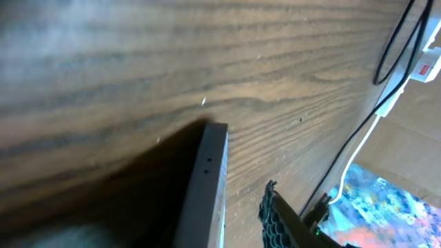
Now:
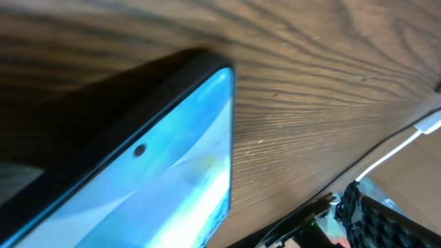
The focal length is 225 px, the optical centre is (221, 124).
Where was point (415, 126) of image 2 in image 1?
[375, 112]
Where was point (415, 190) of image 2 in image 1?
[399, 161]
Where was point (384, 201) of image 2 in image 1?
[376, 181]
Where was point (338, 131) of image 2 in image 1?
[301, 158]
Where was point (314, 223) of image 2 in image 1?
[319, 232]
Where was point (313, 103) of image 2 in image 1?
[262, 160]
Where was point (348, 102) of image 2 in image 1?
[296, 139]
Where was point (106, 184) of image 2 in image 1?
out of view
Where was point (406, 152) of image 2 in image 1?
[378, 129]
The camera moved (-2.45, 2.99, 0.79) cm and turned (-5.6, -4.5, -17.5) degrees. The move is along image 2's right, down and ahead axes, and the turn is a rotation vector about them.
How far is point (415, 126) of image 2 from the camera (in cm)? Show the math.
Same point in image 1: (375, 112)
Lens distortion: small
With the camera's turn undone = (375, 112) rotated by (5.6, 4.5, 17.5) degrees = (402, 141)
Parallax in y = 141 − 126 = 15 px
Pixels from centre = 141 − 124 = 17 px
Depth = (focal length × move down − pixels from centre × move ahead) / parallax = (225 × 2.99 − 17 × 0.79) / 15 = (672.75 − 13.43) / 15 = 659.32 / 15 = 44.0 cm
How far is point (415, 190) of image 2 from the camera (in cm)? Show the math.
Same point in image 1: (399, 161)
Lens distortion: small
With the camera's turn undone = (399, 161) rotated by (5.6, 4.5, 17.5) degrees = (407, 197)
Parallax in x = 407 − 415 = -8 px, too small to triangulate
Estimated depth ≈ 76.9 cm
